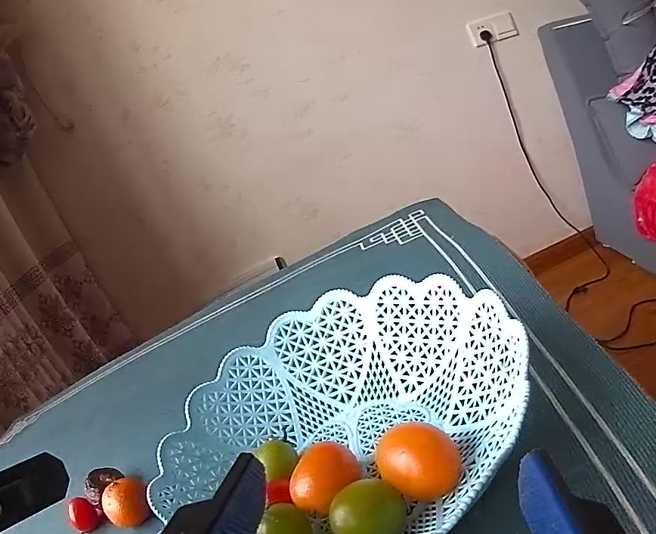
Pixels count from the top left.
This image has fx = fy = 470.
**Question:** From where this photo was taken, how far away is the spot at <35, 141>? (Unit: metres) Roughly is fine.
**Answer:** It's roughly 1.32 m from the lens.

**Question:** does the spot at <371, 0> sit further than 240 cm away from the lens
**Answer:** no

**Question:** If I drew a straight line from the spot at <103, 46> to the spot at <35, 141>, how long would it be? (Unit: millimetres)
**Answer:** approx 382 mm

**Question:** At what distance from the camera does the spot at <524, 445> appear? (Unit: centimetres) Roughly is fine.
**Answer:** 21 cm or so.

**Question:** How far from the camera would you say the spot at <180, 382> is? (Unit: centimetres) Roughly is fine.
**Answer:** 46 cm.

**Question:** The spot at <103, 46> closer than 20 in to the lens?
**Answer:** no

